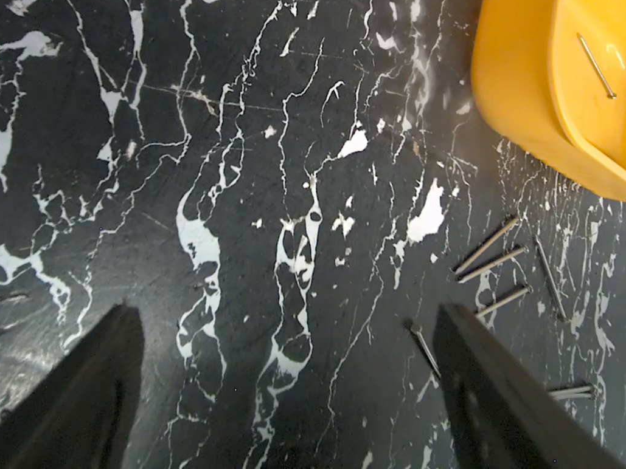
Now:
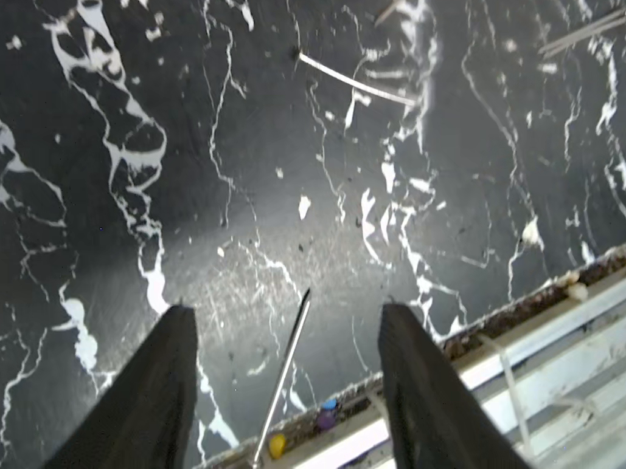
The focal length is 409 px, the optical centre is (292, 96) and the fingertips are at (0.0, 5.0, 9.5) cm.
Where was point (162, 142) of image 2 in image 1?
[307, 356]
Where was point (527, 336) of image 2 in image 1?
out of view
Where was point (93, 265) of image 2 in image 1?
[214, 451]
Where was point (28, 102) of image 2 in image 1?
[243, 278]
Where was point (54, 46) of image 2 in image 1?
[279, 239]
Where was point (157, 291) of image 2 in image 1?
out of view
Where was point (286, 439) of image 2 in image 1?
out of view
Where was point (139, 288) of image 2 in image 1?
out of view
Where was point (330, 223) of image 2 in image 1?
out of view
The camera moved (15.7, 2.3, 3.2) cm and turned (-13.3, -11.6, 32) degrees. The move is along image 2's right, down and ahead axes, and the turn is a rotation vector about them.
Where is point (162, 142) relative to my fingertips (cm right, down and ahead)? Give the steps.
In image 1: (307, 356)
Lens distortion: small
With the camera's turn undone = (307, 356) rotated by (13.3, 11.6, -32) degrees = (488, 187)
Disparity in x = 488 - 162 = 326 px
Pixels from centre = 488 - 292 = 196 px
Depth = (focal length * move right - pixels from centre * move ahead) / disparity = (409 * 15.7 - 196 * 3.2) / 326 = (6421.3 - 627.2) / 326 = 5794.1 / 326 = 17.8 cm
Right of the camera = (x - centre x) * depth / focal length = (162 - 292) * 17.8 / 409 = -5.7 cm
Down from the camera = (y - centre y) * depth / focal length = (142 - 96) * 17.8 / 409 = 2.0 cm
From the fingertips = (right, down, depth) - fingertips = (-5.7, 2.0, 17.8) - (0.0, 5.0, 9.5) = (-5.7, -3.0, 8.3) cm
Between the fingers? no
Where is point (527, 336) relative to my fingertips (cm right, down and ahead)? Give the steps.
In image 1: out of view, so can't triangulate
Depth ≈ 22.9 cm
Right of the camera ≈ 13.2 cm
Down from the camera ≈ 12.6 cm
From the fingertips = (right, down, depth) - fingertips = (13.2, 12.6, 22.9) - (0.0, 5.0, 9.5) = (13.2, 7.6, 13.4) cm
Between the fingers? no
